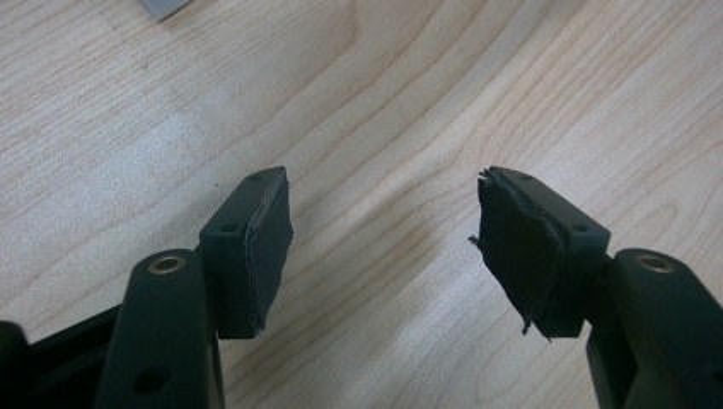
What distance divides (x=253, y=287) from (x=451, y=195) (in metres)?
0.077

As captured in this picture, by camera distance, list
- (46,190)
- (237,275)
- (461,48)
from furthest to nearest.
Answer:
(461,48), (46,190), (237,275)

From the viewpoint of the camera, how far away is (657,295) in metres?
0.051

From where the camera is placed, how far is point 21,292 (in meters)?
0.103

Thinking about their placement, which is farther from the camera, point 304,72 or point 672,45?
point 672,45

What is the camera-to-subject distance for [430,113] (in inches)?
5.06

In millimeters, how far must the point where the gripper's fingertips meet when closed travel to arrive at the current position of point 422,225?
24

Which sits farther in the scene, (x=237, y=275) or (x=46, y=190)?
(x=46, y=190)

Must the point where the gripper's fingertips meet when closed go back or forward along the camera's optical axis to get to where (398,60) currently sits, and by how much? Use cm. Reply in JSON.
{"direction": "forward", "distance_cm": 2.2}

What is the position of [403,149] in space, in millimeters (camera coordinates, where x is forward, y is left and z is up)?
(125, -14, 19)

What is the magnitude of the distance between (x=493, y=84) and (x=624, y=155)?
0.057 meters

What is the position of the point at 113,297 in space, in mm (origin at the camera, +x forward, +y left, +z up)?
(107, 72, -27)

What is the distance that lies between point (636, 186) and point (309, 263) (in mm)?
124

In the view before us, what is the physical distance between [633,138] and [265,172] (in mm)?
137

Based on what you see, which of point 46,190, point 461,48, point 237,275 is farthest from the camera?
point 461,48

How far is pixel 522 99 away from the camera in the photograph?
13.5cm

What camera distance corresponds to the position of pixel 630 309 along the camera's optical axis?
0.051 metres

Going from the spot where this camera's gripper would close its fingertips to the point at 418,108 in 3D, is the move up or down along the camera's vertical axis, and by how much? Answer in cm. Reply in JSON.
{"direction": "up", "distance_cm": 2.9}

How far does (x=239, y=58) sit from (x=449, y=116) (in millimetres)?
73

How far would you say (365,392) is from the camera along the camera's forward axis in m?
0.114

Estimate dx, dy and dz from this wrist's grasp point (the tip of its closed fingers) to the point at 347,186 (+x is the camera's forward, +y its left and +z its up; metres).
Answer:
(0.013, 0.009, 0.001)

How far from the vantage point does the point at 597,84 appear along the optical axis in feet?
0.461

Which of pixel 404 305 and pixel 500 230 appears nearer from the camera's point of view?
pixel 500 230

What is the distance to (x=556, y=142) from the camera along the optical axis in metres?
0.135

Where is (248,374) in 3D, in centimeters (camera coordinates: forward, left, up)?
(10.9, 3.4, -5.0)

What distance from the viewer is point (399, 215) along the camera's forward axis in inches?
4.81
